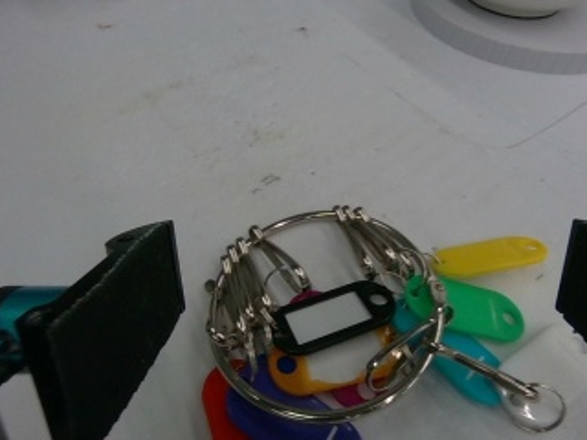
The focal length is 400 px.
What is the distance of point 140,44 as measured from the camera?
0.887 feet

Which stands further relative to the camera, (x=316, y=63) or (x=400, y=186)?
(x=316, y=63)

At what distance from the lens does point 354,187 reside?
0.191 m

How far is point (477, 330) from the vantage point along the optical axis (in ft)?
0.452

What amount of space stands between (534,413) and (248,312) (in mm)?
103

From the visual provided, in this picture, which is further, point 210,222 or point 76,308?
point 210,222

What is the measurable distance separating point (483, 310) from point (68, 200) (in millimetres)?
184

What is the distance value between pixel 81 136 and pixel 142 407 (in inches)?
5.76

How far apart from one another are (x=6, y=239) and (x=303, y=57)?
19.0 centimetres

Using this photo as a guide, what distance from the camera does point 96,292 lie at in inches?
2.54

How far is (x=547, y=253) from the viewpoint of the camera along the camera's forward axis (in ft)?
0.544

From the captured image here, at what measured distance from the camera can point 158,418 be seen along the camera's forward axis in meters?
0.132

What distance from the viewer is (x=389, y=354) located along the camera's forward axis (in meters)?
0.129

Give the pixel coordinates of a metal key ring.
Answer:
(327, 318)

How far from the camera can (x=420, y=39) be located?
0.898 feet

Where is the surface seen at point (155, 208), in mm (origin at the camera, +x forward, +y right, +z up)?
(186, -62, 5)

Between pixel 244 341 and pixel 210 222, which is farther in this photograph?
pixel 210 222

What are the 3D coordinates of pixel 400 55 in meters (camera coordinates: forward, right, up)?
(0.261, 0.072, 0.110)
